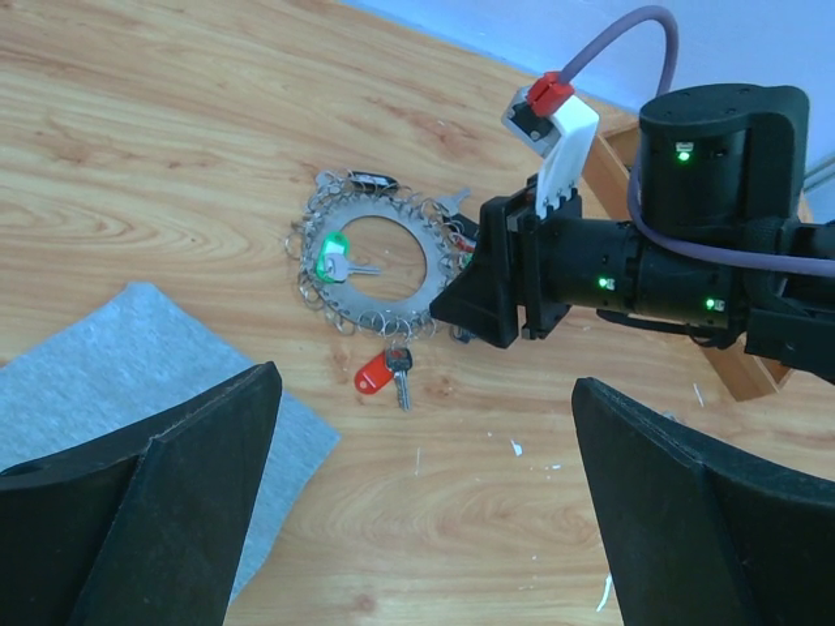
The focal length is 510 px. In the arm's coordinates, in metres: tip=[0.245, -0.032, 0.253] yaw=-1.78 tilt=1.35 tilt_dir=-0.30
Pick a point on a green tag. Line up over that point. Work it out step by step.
Green tag: at (337, 244)
Going straight down, the gripper lands at: (289, 484)
Error right in the picture ≈ 0.013 m
Error up in the picture ≈ 0.200 m
Picture right, in the arm's axes = (cos(yaw), sin(yaw)) = (cos(-1.78), sin(-1.78)) = (-0.208, -0.978)
Picture up, in the arm's axes = (-sin(yaw), cos(yaw)) = (0.978, -0.208)
Move = error right · picture right + error up · picture up = 0.013 · (-0.208, -0.978) + 0.200 · (0.978, -0.208) = (0.193, -0.054) m
Target = tip + move = (0.245, -0.032) + (0.193, -0.054) = (0.438, -0.086) m
Distance to move = √(0.193² + (-0.054)²) = 0.200 m
Lined up before the move (within 0.02 m)? 0.200 ≥ 0.02, so no
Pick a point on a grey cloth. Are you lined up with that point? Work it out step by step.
Grey cloth: at (135, 359)
Going straight down, the gripper lands at: (289, 484)
Error right in the picture ≈ -0.110 m
Error up in the picture ≈ 0.067 m
Picture right, in the arm's axes = (cos(yaw), sin(yaw)) = (cos(-1.78), sin(-1.78)) = (-0.208, -0.978)
Picture up, in the arm's axes = (-sin(yaw), cos(yaw)) = (0.978, -0.208)
Move = error right · picture right + error up · picture up = -0.110 · (-0.208, -0.978) + 0.067 · (0.978, -0.208) = (0.088, 0.094) m
Target = tip + move = (0.245, -0.032) + (0.088, 0.094) = (0.333, 0.062) m
Distance to move = √(0.088² + 0.094²) = 0.129 m
Lined up (within 0.02 m)? 0.129 ≥ 0.02, so no
